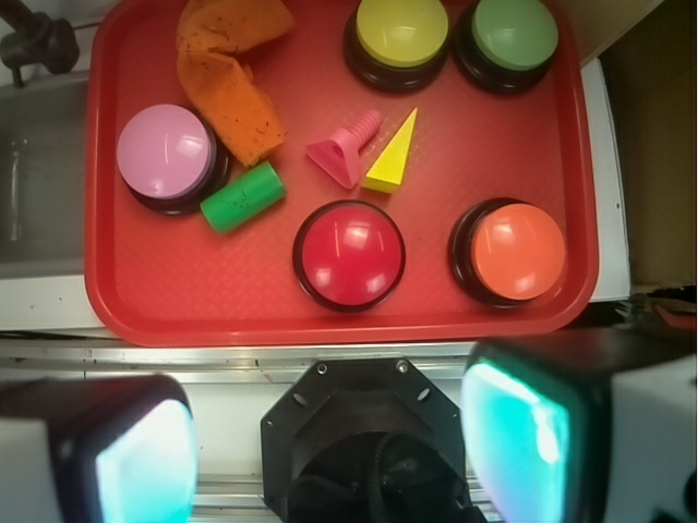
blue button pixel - blue button not found
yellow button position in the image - (401, 38)
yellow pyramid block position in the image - (394, 153)
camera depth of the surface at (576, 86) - 285 millimetres
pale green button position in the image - (513, 38)
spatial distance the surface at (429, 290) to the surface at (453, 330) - 36 millimetres
